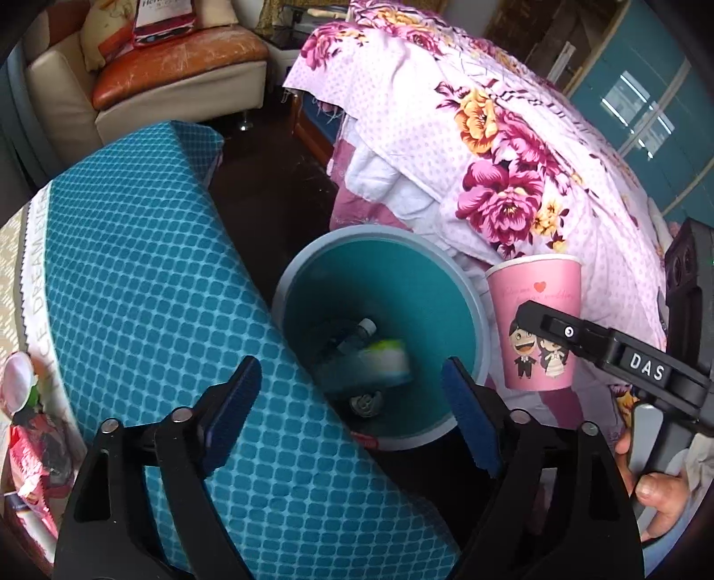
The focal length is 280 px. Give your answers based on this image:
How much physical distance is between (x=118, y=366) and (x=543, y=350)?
28.7cm

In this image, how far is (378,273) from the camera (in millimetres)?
368

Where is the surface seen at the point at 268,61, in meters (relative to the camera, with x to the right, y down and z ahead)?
(-0.353, -1.012, 0.857)

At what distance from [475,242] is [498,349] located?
0.529ft

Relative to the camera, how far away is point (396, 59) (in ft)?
1.08

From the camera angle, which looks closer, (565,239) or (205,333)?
(205,333)

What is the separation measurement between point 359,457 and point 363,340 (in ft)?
1.01

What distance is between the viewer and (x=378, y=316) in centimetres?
46.3

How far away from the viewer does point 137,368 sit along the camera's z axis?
0.14 m

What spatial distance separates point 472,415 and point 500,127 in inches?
13.70

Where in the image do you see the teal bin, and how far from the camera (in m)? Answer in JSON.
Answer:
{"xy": [463, 286], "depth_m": 0.307}

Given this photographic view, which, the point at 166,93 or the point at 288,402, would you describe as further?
the point at 166,93

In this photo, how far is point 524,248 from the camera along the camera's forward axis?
0.29 metres

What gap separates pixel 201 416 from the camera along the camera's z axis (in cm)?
7.0

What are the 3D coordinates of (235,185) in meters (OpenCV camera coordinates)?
(-0.417, -0.389, 0.902)

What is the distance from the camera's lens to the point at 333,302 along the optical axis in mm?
418

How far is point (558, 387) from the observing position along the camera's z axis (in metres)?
0.13

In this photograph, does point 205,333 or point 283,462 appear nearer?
point 283,462
